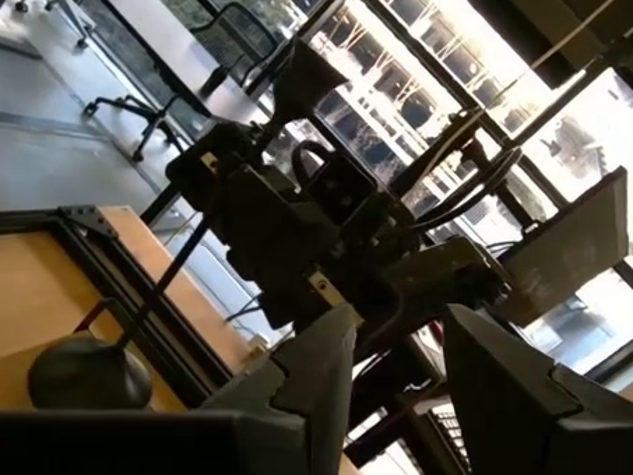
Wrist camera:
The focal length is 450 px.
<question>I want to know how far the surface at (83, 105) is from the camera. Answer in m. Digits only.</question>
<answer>2.81</answer>
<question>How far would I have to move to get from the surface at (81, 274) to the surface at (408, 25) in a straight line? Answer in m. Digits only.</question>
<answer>3.40</answer>
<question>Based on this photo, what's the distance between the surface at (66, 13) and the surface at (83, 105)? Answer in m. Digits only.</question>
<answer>1.31</answer>
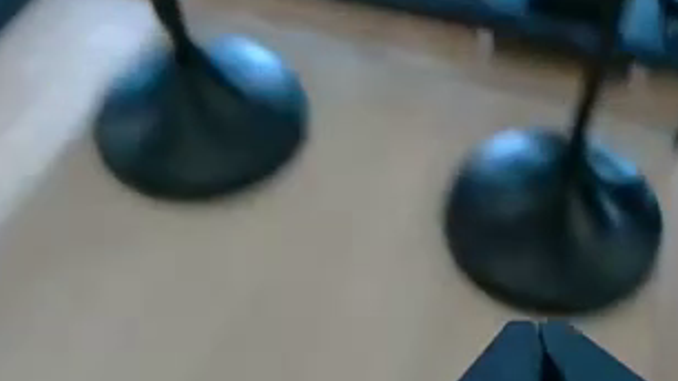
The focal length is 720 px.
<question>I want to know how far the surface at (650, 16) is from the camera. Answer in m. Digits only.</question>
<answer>0.47</answer>
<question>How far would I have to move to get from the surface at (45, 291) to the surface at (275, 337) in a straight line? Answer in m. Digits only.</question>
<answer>0.07</answer>
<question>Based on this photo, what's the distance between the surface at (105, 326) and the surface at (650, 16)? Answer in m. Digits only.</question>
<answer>0.41</answer>
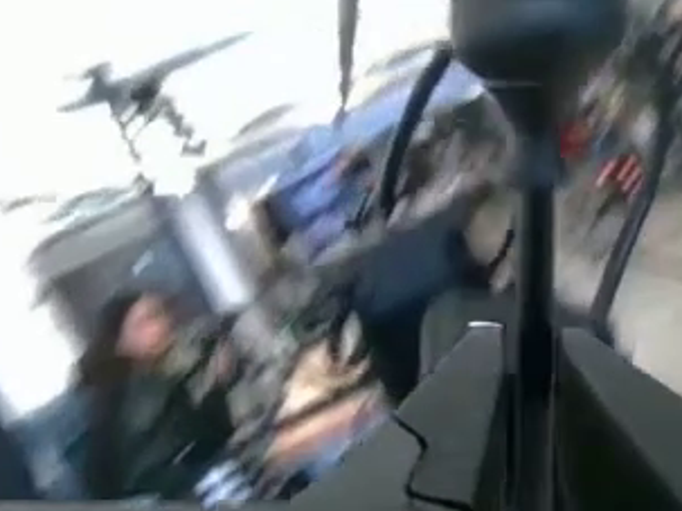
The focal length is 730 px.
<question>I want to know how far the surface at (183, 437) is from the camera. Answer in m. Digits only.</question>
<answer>1.96</answer>
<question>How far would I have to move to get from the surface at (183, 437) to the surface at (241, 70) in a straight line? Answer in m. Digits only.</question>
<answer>2.05</answer>
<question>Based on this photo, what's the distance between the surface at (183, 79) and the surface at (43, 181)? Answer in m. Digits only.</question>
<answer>0.83</answer>
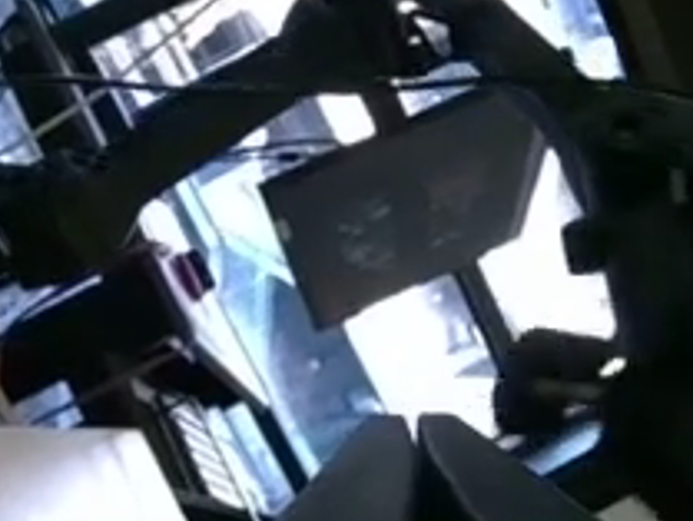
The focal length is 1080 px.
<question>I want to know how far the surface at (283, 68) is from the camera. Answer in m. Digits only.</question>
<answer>0.74</answer>
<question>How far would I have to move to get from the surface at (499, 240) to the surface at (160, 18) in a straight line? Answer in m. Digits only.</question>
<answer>0.63</answer>
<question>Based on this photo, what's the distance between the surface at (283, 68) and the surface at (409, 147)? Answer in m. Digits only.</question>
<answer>0.48</answer>
